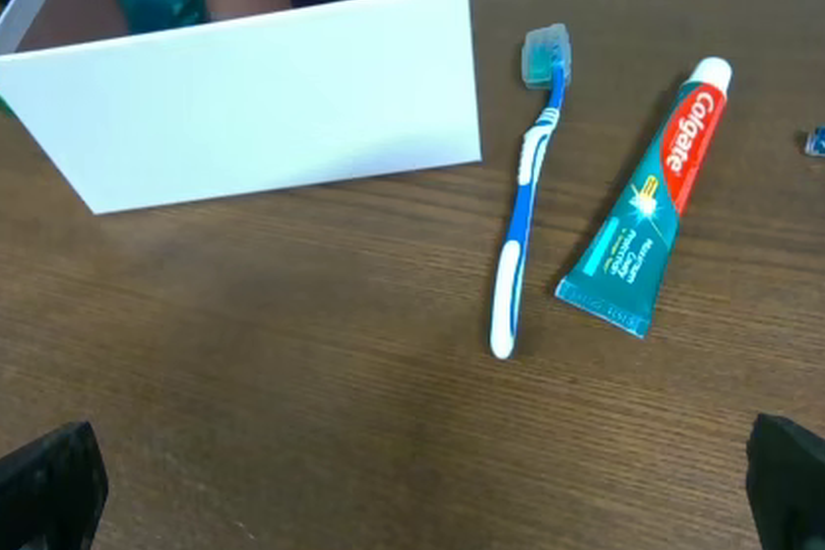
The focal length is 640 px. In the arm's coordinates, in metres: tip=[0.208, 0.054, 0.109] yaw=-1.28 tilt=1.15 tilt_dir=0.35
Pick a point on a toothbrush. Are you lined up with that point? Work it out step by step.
Toothbrush: at (548, 50)
Spot straight below the gripper: below the picture
Gap right in the picture: about 0.056 m
Gap up in the picture: about 0.244 m
Picture right, in the arm's axes = (cos(yaw), sin(yaw)) = (cos(-1.28), sin(-1.28)) = (0.287, -0.958)
Picture up, in the arm's axes = (-sin(yaw), cos(yaw)) = (0.958, 0.287)
Move = gap right * picture right + gap up * picture up = 0.056 * (0.287, -0.958) + 0.244 * (0.958, 0.287) = (0.250, 0.016) m
Target = tip + move = (0.208, 0.054) + (0.250, 0.016) = (0.458, 0.070) m
Length of the move = sqrt(0.250^2 + 0.016^2) = 0.251 m
Lined up (within 0.02 m)? 0.251 >= 0.02, so no
